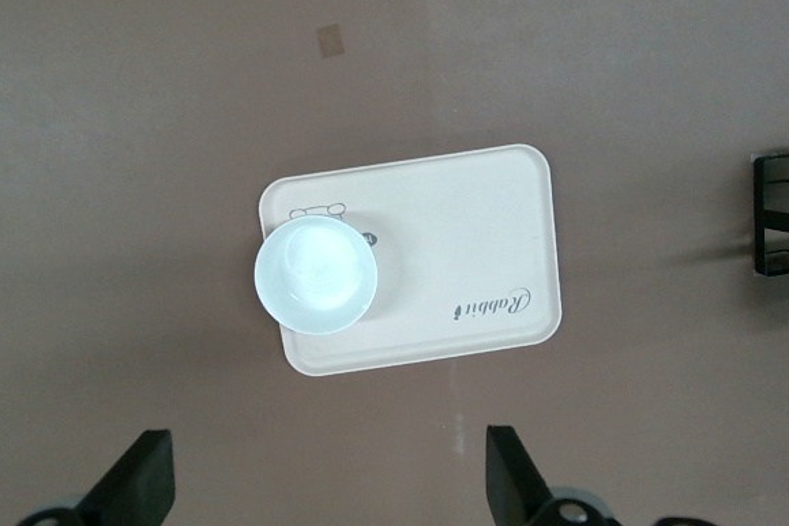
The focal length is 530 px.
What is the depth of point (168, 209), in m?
0.557
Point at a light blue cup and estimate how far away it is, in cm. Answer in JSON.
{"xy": [316, 275], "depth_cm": 55.6}
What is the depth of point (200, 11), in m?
0.523
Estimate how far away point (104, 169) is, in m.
0.548
